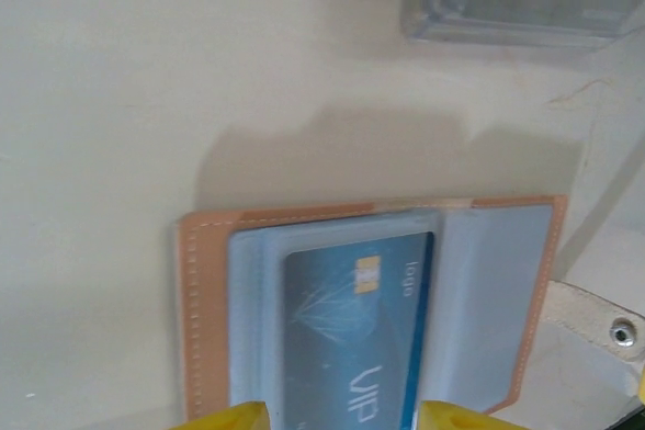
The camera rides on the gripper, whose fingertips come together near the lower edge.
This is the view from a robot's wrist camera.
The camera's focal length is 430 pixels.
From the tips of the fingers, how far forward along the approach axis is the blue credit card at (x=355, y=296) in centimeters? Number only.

3.8

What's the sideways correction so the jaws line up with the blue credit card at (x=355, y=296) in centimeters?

0.4 right

